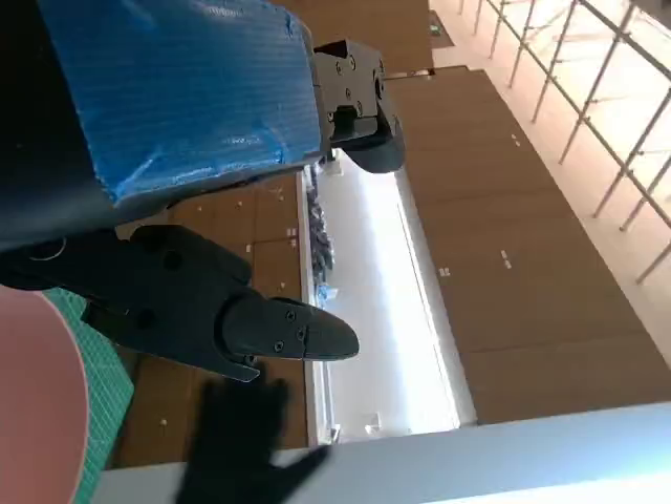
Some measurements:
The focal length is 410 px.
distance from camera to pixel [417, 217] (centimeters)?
~233 cm.

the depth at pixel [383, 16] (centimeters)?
~232 cm.

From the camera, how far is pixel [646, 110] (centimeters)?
~289 cm.

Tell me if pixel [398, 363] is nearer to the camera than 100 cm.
No.

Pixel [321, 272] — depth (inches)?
~100 in.

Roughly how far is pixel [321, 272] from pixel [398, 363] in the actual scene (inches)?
~29 in.

